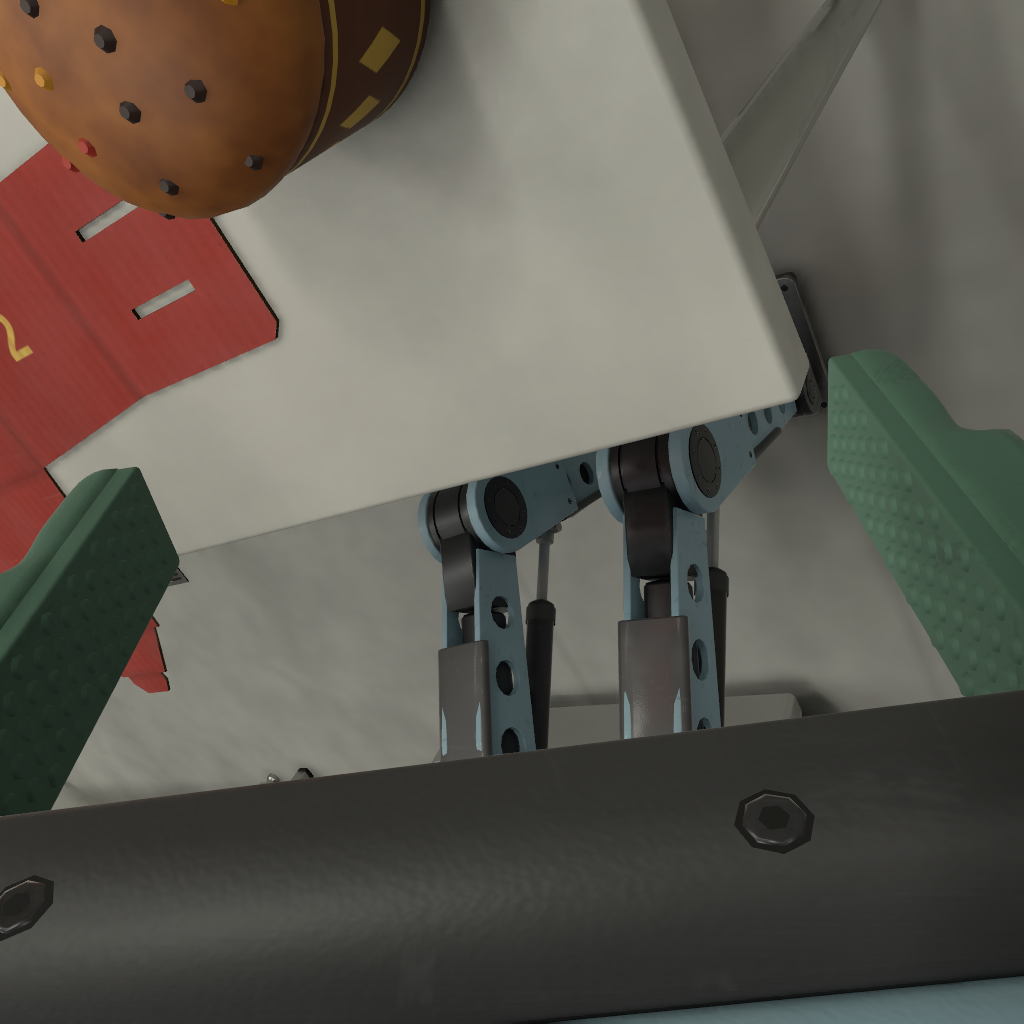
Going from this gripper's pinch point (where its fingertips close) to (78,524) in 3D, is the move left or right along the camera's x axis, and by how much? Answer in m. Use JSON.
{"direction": "left", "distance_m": 0.060}

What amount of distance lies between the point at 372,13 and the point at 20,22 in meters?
0.084

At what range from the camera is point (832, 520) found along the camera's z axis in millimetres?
1333

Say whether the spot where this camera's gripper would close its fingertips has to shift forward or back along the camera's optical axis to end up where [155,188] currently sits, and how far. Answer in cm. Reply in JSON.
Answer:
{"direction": "forward", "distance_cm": 8.8}

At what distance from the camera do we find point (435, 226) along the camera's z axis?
312 mm

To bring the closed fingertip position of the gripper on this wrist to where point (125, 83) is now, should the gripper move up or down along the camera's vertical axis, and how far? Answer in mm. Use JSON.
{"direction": "up", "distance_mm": 92}

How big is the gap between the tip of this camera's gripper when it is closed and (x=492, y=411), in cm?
20.0

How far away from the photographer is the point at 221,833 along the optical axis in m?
0.065

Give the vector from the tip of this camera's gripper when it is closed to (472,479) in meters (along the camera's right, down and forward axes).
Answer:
(-0.011, -0.005, 0.223)

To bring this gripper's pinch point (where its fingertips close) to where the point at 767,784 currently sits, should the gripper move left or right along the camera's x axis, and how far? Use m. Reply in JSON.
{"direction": "right", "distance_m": 0.021}

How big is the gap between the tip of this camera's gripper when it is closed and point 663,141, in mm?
157

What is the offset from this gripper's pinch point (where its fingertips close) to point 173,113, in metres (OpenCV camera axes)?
(-0.075, -0.086, 0.066)

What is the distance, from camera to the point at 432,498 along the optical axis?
986 millimetres

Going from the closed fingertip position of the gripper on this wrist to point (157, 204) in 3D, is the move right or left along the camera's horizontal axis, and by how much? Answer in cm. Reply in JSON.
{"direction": "left", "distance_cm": 9.0}

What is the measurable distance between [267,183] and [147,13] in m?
0.048

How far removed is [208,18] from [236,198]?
0.048 metres

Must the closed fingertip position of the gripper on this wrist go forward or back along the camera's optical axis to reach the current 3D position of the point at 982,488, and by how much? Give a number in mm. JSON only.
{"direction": "back", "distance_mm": 48}

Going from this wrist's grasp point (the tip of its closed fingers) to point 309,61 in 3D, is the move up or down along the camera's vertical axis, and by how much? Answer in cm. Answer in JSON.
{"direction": "up", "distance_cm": 9.9}

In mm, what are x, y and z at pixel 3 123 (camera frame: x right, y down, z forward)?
(-198, -151, 361)

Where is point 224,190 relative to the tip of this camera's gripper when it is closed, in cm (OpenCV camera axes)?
(-7.0, -7.5, 8.7)
